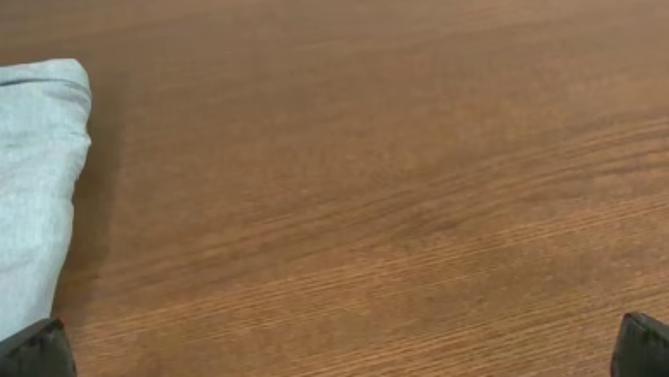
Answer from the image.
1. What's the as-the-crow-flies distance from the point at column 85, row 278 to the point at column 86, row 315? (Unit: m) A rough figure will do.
Approx. 0.02 m
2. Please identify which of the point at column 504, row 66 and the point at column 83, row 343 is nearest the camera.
The point at column 83, row 343
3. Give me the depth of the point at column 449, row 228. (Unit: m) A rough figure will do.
Approx. 0.29 m
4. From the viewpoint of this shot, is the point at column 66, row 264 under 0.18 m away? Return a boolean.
False
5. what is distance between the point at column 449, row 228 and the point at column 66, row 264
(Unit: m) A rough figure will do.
Approx. 0.20 m
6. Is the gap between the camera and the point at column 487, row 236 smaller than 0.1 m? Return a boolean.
False
